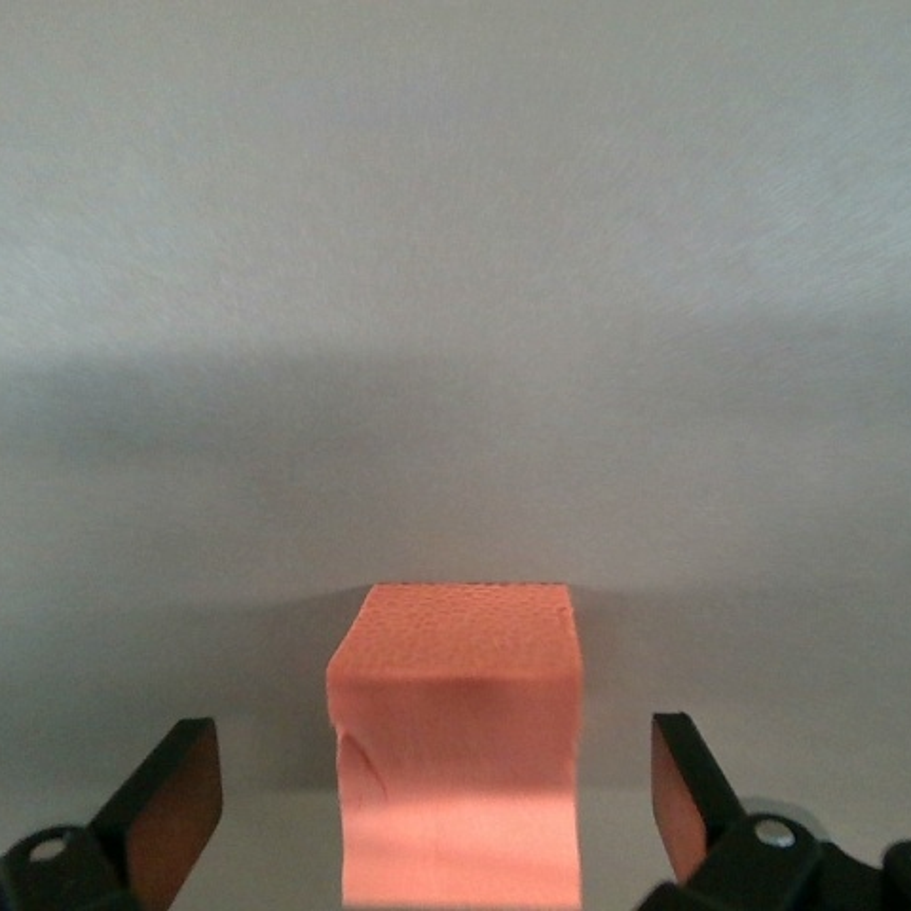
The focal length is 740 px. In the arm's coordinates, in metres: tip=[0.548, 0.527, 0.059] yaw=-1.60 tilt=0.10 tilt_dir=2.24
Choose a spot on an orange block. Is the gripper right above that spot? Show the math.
Orange block: at (458, 762)
Spot straight below the gripper: (436, 725)
Offset right in the image: about 0.004 m
Offset up in the image: about -0.009 m
Image right, in the arm's axes = (cos(yaw), sin(yaw)) = (cos(-1.60), sin(-1.60)) = (-0.029, -1.000)
Image up, in the arm's axes = (-sin(yaw), cos(yaw)) = (1.000, -0.029)
Move = offset right * image right + offset up * image up = 0.004 * (-0.029, -1.000) + (-0.009) * (1.000, -0.029) = (-0.009, -0.004) m
New position = tip + move = (0.548, 0.527) + (-0.009, -0.004) = (0.539, 0.523) m
Length of the move = sqrt((-0.009)^2 + (-0.004)^2) = 0.010 m
Lined up (within 0.02 m)? 0.010 < 0.02, so yes
